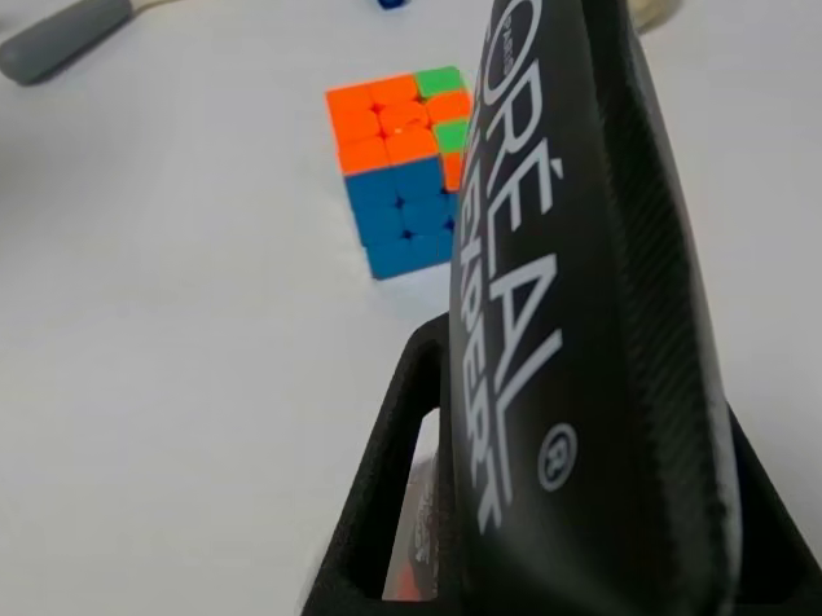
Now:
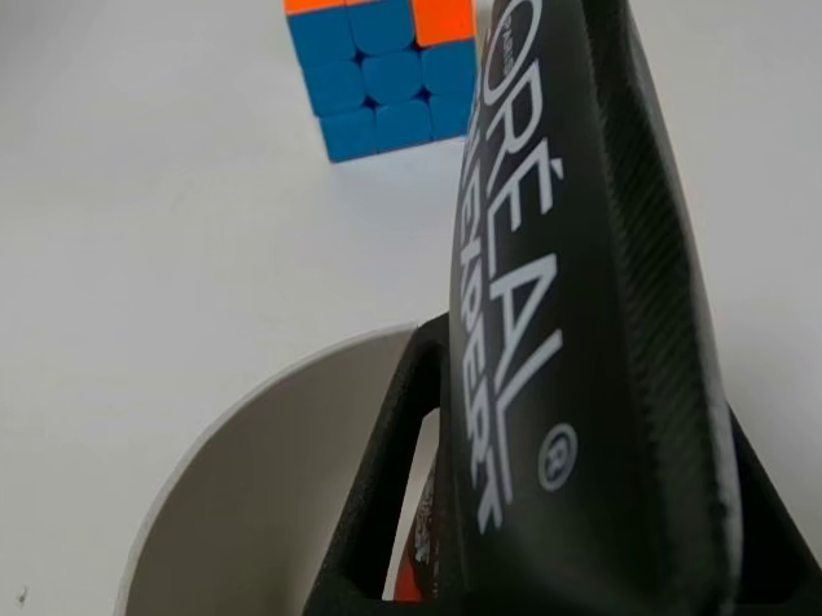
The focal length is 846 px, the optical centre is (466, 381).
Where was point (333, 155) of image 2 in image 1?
[376, 275]
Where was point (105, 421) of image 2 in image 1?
[212, 511]
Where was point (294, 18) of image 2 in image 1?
[348, 178]
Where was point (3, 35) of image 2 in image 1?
[77, 171]
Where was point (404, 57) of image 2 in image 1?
[435, 199]
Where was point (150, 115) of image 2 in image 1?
[215, 242]
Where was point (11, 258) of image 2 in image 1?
[114, 374]
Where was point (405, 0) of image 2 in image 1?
[436, 159]
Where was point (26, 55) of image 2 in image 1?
[100, 189]
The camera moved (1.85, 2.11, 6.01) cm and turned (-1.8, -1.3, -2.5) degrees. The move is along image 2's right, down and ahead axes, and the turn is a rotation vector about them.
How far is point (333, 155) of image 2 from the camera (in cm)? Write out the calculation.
Match in image 1: (376, 275)
Lens distortion: small
Corrected for the turn = (376, 275) rotated by (1.8, 1.3, 2.5) degrees = (400, 245)
Disparity in y = 245 - 155 = 90 px
Pixels from centre = 245 - 381 = -136 px
Depth = (focal length * move down - pixels from centre * move ahead) / disparity = (846 * 2.11 - (-136) * 6.01) / 90 = (1785.06 - (-817.36)) / 90 = 2602.42 / 90 = 28.9 cm
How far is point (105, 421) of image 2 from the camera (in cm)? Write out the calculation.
Match in image 1: (212, 511)
Lens distortion: small
Corrected for the turn = (212, 511) rotated by (1.8, 1.3, 2.5) degrees = (229, 473)
Disparity in x = 229 - 105 = 124 px
Pixels from centre = 229 - 466 = -237 px
Depth = (focal length * move right - pixels from centre * move ahead) / disparity = (846 * 1.85 - (-237) * 6.01) / 124 = (1565.1 - (-1424.37)) / 124 = 2989.47 / 124 = 24.1 cm
